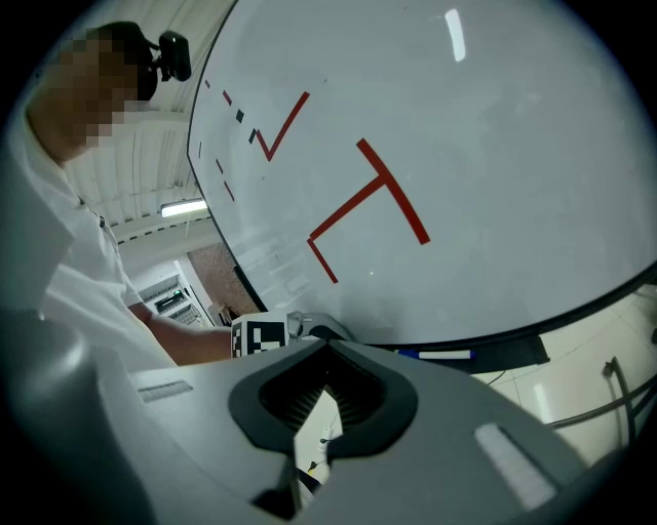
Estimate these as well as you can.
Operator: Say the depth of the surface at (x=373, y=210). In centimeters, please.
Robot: 15.9
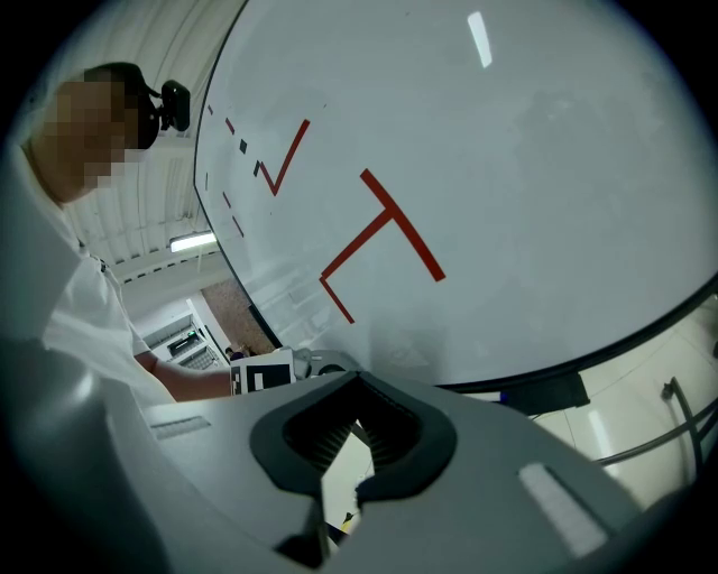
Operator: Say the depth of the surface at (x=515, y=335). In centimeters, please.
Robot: 12.3
